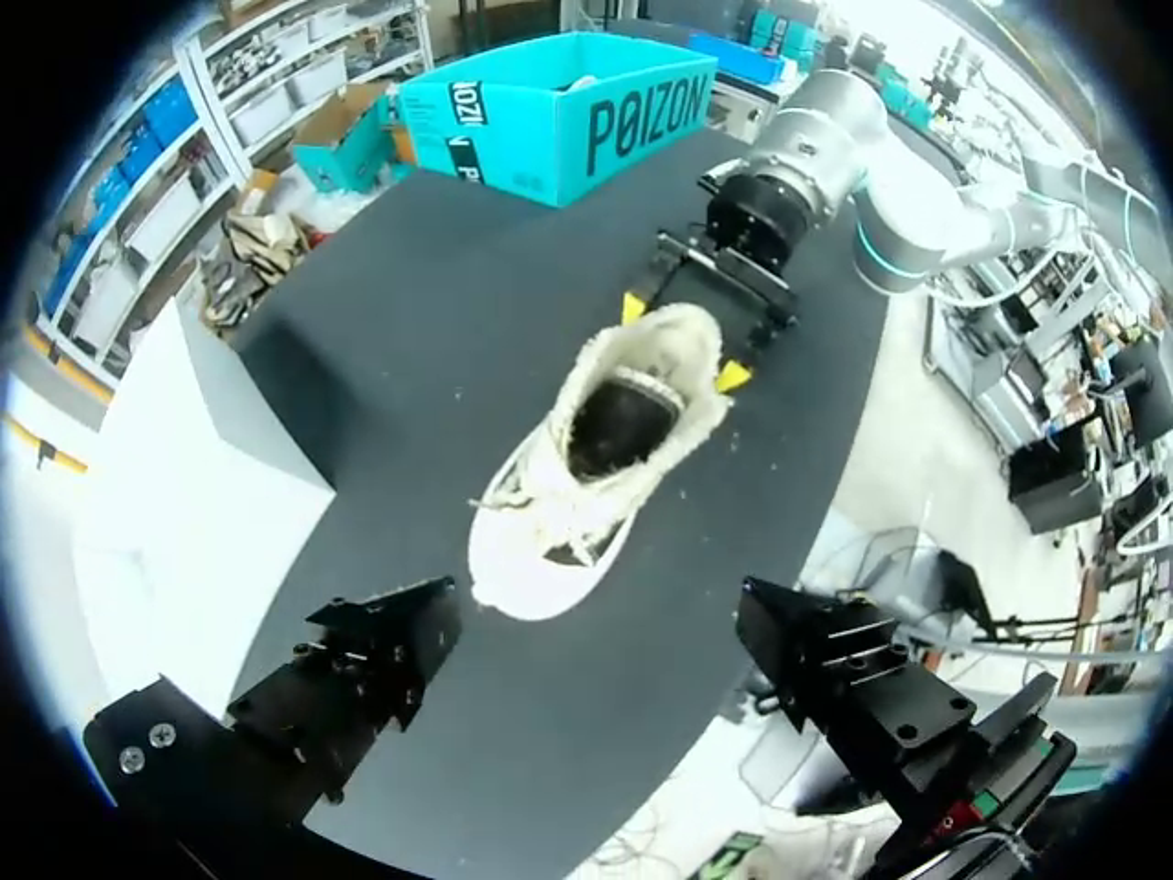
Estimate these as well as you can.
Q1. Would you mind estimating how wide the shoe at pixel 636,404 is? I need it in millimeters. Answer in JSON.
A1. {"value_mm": 70}

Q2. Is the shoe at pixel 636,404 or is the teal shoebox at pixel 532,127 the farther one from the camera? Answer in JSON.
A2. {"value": "teal shoebox"}

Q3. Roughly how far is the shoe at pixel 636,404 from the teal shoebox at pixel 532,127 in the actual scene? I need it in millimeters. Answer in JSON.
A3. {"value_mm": 324}

